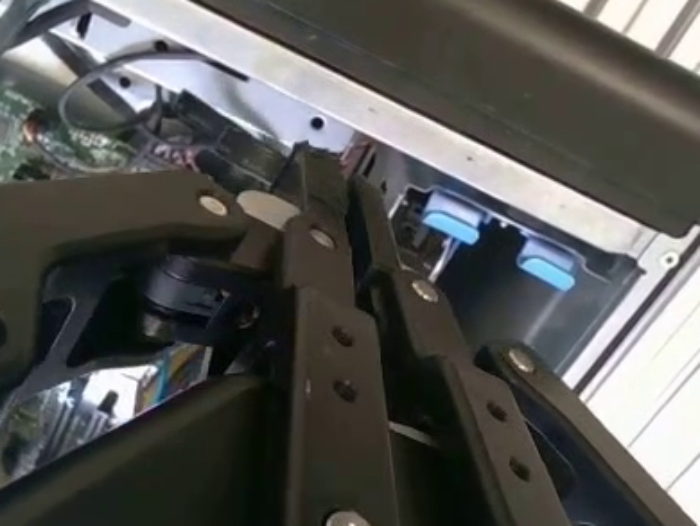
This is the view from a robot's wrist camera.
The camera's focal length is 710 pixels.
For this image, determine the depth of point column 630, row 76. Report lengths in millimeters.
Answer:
176 mm.
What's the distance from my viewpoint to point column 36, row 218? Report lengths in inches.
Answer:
3.3 in.
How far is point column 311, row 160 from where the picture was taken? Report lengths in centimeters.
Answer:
14.8 cm.
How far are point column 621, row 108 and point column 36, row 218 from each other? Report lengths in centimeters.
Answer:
14.4 cm.
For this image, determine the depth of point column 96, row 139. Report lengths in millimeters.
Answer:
339 mm.
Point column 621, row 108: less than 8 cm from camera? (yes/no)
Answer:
No.
